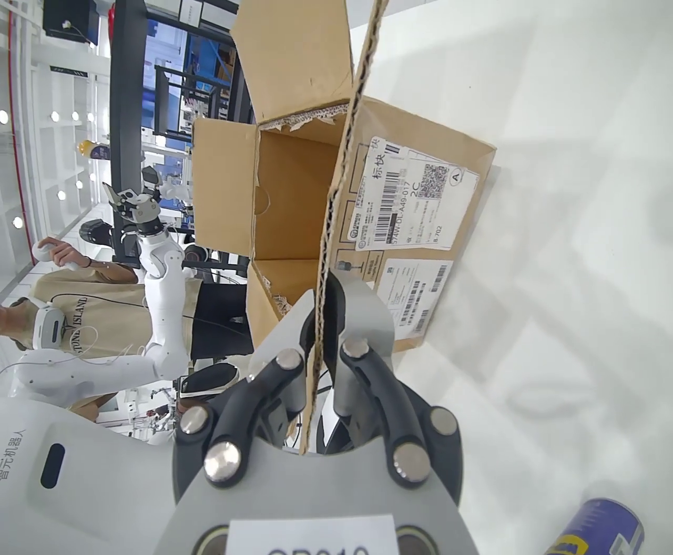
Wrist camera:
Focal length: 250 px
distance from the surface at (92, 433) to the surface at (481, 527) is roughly 58.8 centimeters
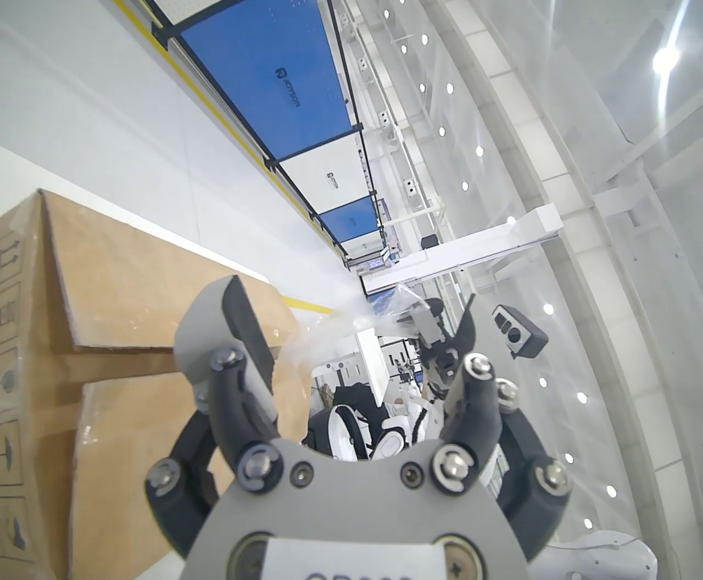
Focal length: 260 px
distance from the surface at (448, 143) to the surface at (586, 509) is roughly 907.6 centimeters
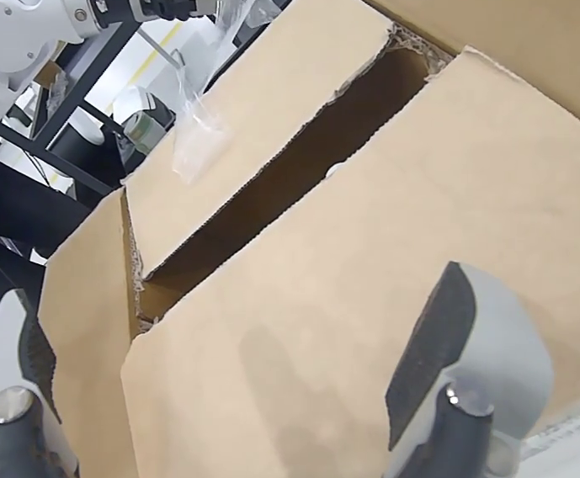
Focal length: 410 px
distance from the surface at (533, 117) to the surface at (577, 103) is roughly 1.4 centimeters
